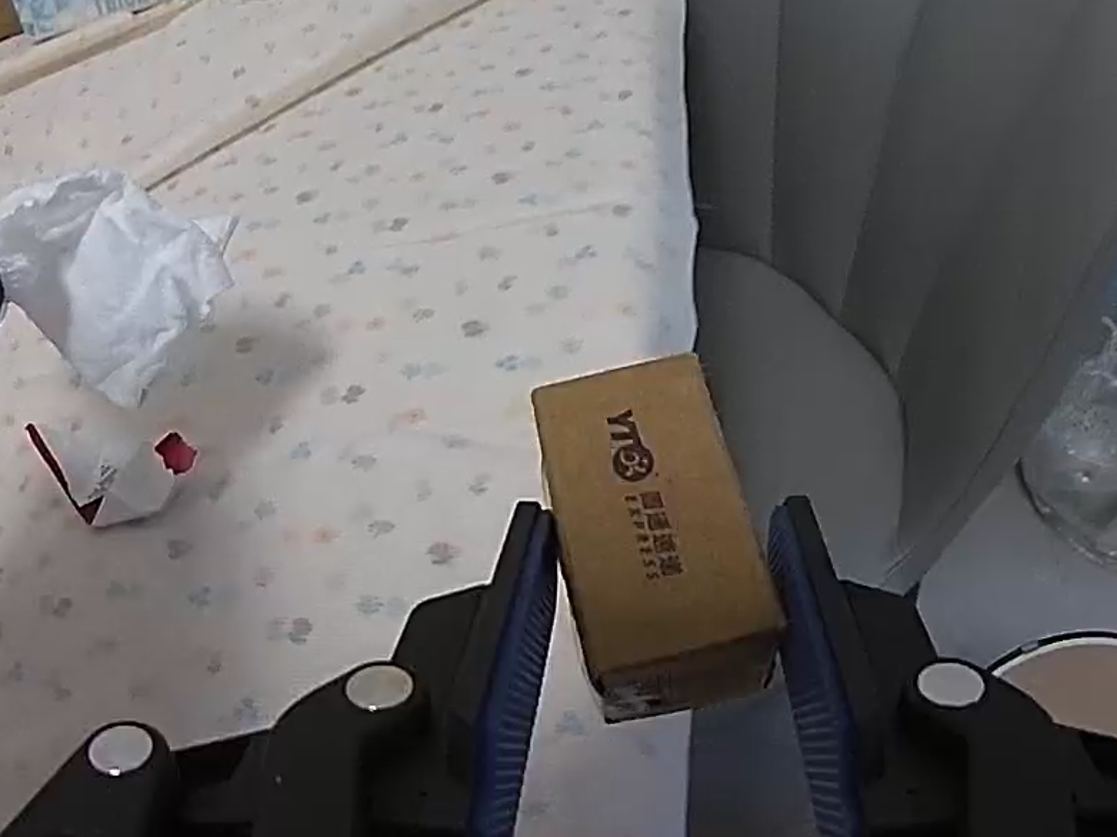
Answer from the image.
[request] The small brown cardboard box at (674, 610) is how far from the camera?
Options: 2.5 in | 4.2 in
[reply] 4.2 in
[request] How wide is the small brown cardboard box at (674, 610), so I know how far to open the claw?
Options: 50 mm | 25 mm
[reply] 25 mm
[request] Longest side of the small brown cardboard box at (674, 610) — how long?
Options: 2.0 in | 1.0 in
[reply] 2.0 in
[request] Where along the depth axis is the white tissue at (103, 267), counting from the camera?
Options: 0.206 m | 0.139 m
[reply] 0.206 m
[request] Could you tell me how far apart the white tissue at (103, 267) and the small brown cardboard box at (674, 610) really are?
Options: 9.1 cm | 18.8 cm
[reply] 18.8 cm
